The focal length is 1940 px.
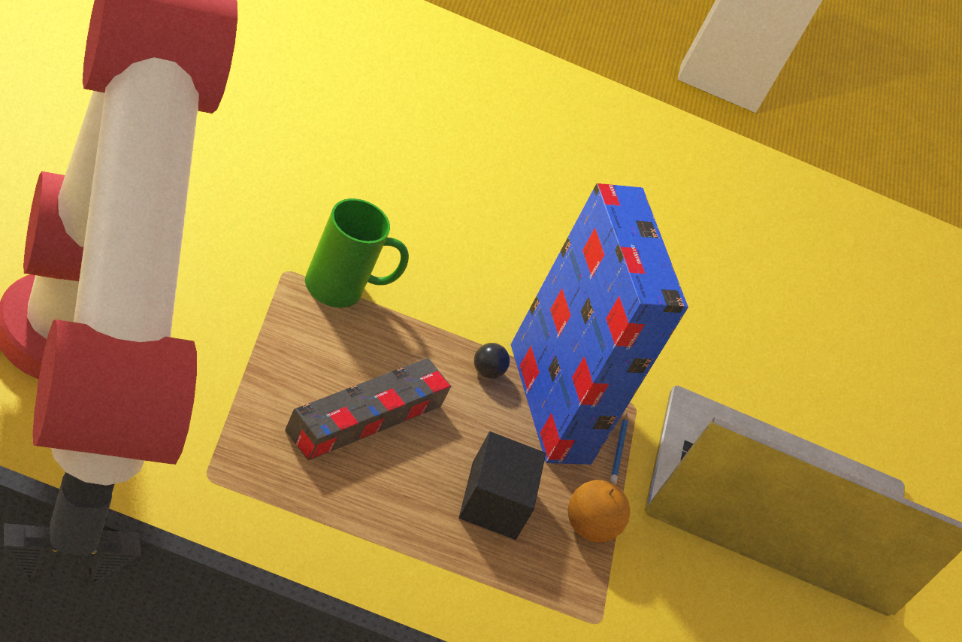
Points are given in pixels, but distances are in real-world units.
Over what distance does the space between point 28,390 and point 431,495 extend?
45.2 cm

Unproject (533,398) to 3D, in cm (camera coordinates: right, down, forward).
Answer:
(6.2, 9.1, 228.3)

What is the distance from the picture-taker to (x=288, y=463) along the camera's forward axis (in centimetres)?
211.3

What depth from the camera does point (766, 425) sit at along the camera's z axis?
2396 millimetres

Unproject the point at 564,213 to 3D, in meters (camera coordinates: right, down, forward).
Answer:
(0.111, -0.141, 2.555)

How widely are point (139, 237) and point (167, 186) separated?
0.183ft

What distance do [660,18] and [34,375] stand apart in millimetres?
2812

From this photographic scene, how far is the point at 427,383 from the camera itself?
220.9cm

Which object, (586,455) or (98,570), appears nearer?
(98,570)

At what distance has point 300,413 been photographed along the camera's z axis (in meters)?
2.114

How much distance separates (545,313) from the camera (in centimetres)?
226.8

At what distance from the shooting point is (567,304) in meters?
2.213

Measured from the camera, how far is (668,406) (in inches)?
93.02

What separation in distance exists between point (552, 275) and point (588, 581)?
1.182ft

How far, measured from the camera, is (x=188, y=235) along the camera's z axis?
2.292 meters

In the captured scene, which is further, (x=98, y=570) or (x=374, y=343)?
(x=374, y=343)

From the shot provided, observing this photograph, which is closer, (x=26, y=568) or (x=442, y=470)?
(x=26, y=568)
